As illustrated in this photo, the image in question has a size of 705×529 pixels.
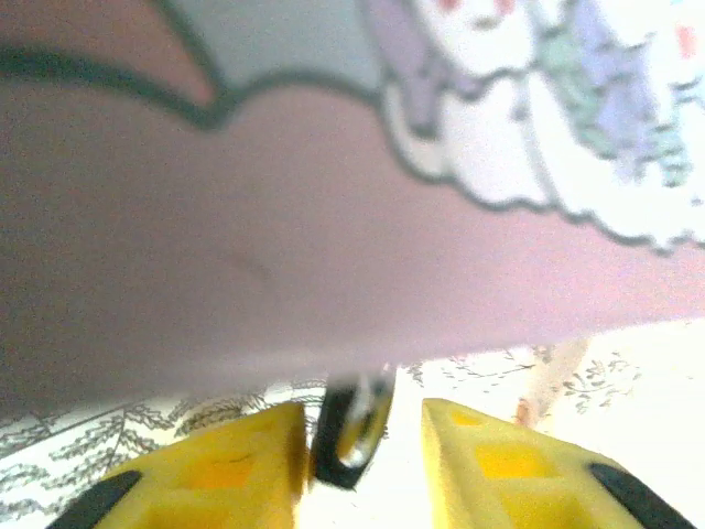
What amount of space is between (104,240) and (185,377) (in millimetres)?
31

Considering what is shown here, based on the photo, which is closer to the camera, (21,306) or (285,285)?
(21,306)

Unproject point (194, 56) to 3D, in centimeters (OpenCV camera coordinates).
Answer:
(-3.4, -4.4, 8.9)

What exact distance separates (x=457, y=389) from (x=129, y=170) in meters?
0.117

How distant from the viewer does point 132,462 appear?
0.223 feet

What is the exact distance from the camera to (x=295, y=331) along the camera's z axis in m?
0.104

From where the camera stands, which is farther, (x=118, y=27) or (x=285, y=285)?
(x=285, y=285)

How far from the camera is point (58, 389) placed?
7.4 cm

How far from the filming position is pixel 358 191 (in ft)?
0.388

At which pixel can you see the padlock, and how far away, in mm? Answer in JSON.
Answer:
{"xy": [350, 431], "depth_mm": 92}

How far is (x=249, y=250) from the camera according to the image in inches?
3.81

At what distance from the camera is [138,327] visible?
0.081m

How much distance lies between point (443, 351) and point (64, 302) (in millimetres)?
105

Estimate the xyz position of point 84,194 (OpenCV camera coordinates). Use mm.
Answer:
(-49, -13, 76)

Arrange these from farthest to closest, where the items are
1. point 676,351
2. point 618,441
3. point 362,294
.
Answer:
point 676,351 > point 618,441 > point 362,294

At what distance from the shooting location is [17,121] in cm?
7.1

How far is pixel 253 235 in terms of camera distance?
0.098 m
